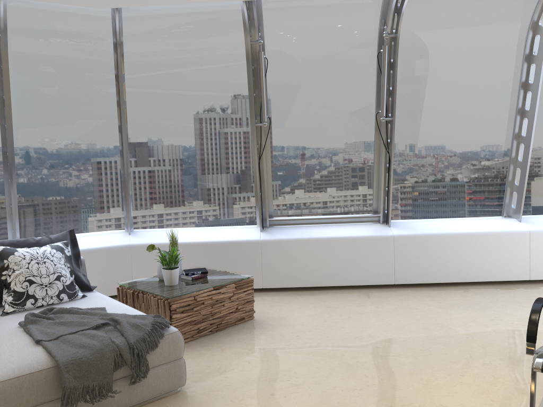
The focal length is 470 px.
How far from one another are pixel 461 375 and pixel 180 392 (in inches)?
74.2

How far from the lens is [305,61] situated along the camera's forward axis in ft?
17.3

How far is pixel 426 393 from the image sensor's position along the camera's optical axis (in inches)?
116

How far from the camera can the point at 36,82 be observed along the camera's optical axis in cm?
500

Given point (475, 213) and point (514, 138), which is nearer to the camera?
point (514, 138)

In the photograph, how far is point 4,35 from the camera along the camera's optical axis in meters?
4.67

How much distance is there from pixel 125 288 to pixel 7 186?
1980mm

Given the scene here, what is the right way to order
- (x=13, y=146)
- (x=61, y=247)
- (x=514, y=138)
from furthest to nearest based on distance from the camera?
(x=514, y=138)
(x=13, y=146)
(x=61, y=247)

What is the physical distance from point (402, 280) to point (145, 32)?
402 centimetres

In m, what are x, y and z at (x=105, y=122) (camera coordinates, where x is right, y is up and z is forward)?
(-1.93, 0.95, 5.48)

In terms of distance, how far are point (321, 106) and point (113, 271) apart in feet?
10.1

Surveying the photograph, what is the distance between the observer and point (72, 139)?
17.6 feet

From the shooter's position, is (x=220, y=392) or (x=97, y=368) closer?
(x=97, y=368)

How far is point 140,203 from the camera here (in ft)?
19.5

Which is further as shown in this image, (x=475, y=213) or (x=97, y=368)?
(x=475, y=213)

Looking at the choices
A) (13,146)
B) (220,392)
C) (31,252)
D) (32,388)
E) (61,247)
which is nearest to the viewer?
(32,388)

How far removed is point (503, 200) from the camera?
5801 mm

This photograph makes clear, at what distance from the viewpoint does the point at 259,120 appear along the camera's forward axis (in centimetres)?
550

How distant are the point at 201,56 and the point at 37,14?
1.66 m

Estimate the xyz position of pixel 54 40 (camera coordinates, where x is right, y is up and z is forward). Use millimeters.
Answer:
(-2261, 1708, 4909)

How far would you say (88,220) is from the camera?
5.77 meters

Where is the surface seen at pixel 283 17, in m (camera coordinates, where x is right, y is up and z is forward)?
(0.13, 1.98, 5.00)

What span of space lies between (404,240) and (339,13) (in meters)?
2.61
